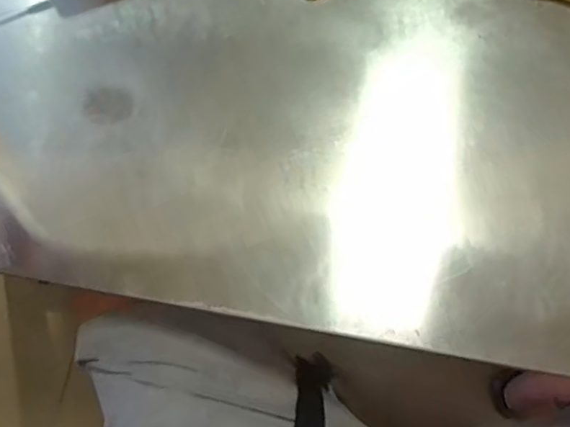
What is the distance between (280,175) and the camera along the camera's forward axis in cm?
53.0

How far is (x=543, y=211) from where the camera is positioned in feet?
1.703

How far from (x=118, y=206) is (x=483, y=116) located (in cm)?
35.6

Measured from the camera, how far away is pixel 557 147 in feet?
1.748

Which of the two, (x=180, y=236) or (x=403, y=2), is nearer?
(x=180, y=236)

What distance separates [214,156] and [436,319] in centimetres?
24.8

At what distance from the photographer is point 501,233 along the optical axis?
20.26 inches

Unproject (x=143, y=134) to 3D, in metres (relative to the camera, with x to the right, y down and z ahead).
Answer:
(-0.134, -0.076, 0.534)

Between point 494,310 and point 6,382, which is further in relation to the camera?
point 6,382

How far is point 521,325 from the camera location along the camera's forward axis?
0.489 metres

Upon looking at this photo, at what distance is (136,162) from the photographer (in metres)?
0.526

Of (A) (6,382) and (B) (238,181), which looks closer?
(B) (238,181)

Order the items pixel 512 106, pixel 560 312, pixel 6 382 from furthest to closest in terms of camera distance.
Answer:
1. pixel 6 382
2. pixel 512 106
3. pixel 560 312

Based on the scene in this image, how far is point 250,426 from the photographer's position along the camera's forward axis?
1.794 feet

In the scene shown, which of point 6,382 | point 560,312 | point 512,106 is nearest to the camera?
point 560,312

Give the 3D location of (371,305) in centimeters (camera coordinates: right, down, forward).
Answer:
(7.5, 7.9, 49.6)

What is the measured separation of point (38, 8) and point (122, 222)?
260mm

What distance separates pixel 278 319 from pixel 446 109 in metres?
0.256

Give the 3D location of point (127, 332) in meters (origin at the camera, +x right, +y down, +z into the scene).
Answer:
(-0.150, 0.113, 0.555)

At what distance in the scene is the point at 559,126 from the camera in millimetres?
539

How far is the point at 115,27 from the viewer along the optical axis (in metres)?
0.565

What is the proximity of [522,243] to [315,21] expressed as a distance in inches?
11.74

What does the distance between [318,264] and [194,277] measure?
0.358 feet
